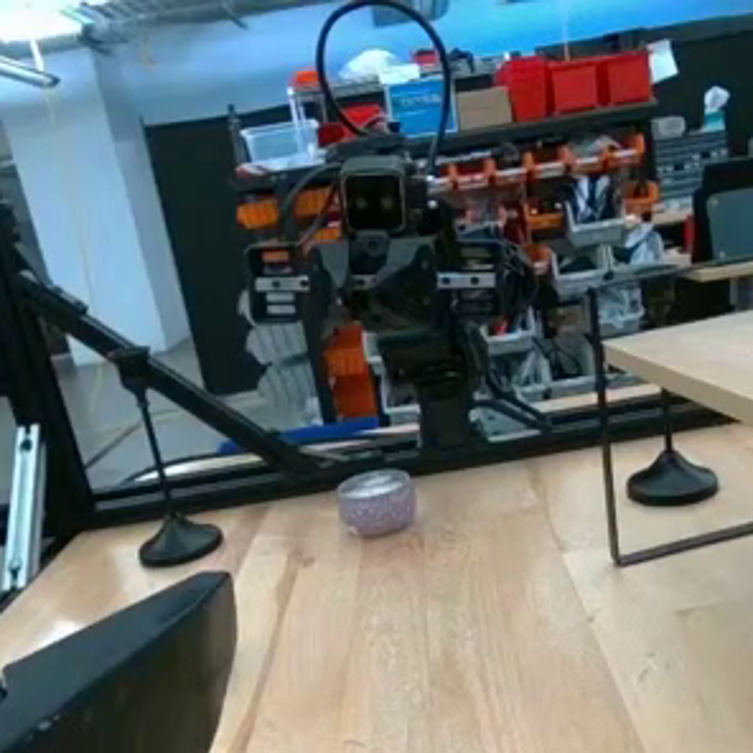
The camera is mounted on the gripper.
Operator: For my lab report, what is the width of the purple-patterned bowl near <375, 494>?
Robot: Maybe 5.9 cm.
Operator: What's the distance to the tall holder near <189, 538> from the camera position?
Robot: 67.9 cm or so.
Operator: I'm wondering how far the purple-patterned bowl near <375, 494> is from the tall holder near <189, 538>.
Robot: Best guess: 16.8 cm.
